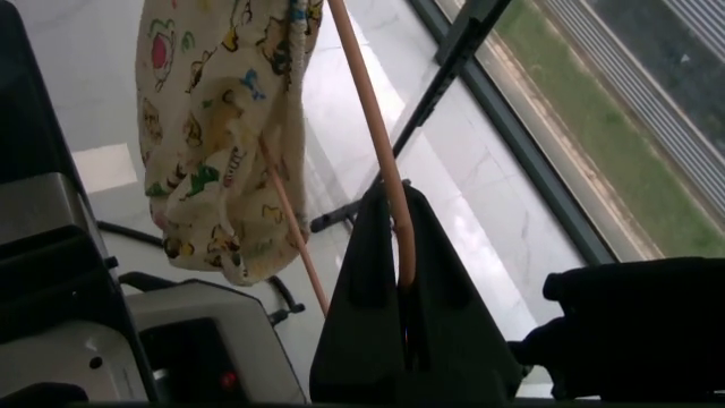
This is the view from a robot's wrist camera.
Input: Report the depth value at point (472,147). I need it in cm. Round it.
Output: 123
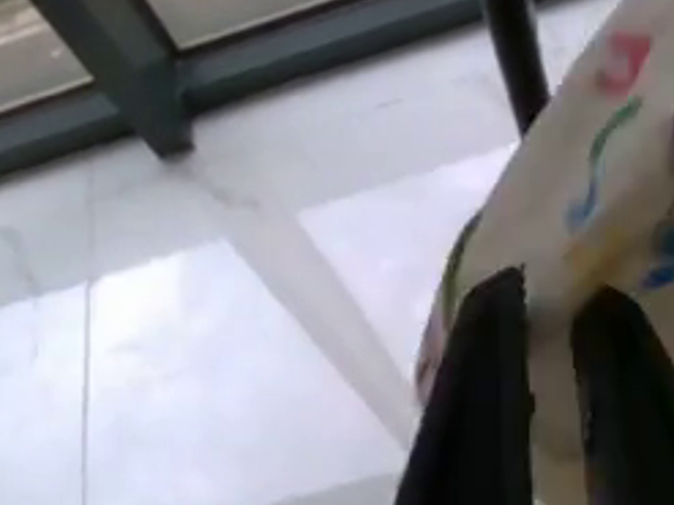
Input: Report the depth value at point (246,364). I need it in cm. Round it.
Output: 97
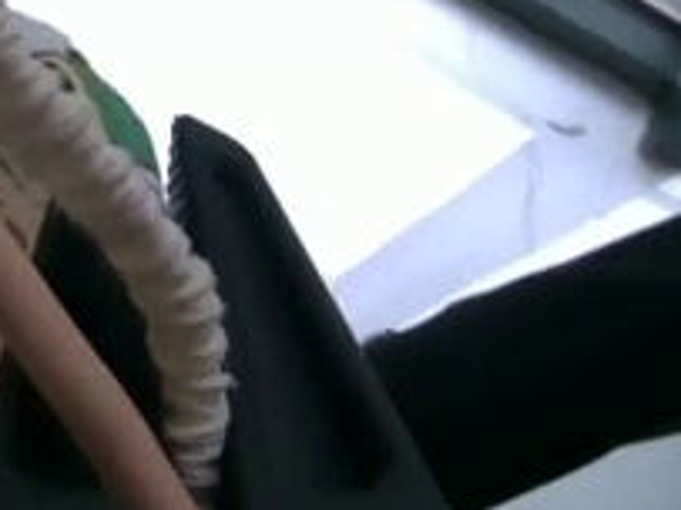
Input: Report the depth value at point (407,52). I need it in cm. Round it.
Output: 112
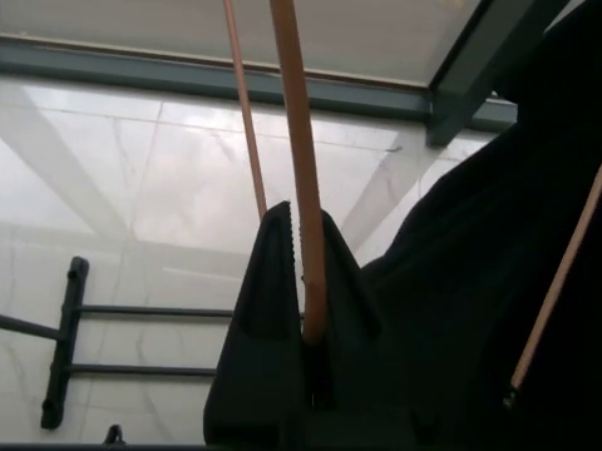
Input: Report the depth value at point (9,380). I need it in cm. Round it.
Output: 77
